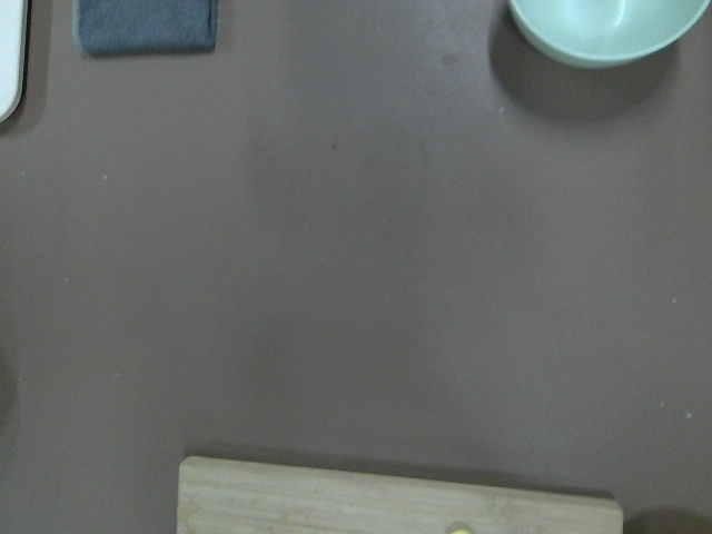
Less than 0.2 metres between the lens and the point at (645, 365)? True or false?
false

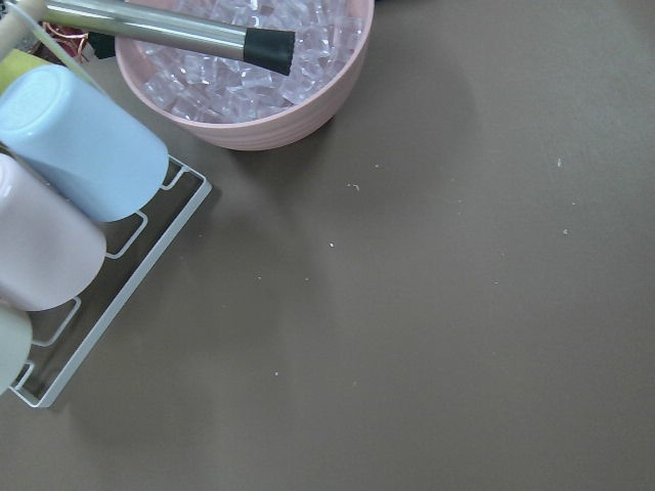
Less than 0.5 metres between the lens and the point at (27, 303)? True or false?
true

